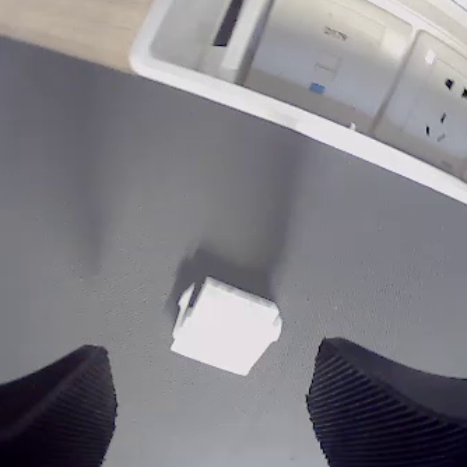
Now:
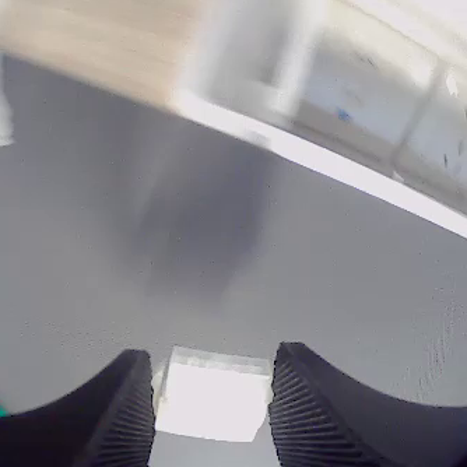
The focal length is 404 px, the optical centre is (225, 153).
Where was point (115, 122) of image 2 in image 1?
[79, 83]
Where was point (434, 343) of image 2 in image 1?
[421, 311]
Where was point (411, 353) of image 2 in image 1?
[396, 320]
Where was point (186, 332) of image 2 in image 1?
[150, 290]
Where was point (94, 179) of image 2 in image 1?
[60, 137]
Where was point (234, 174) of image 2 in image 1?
[189, 125]
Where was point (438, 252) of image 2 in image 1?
[414, 207]
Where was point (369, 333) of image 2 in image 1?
[345, 295]
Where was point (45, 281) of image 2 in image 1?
[16, 242]
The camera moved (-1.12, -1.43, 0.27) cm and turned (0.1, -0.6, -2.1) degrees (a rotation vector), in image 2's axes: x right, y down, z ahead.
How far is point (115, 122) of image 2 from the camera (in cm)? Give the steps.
Same point in image 1: (79, 83)
Lens distortion: too large to triangulate
Depth ≈ 11.3 cm
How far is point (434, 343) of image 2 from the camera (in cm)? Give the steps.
Same point in image 1: (421, 311)
Lens distortion: too large to triangulate
Depth ≈ 11.5 cm
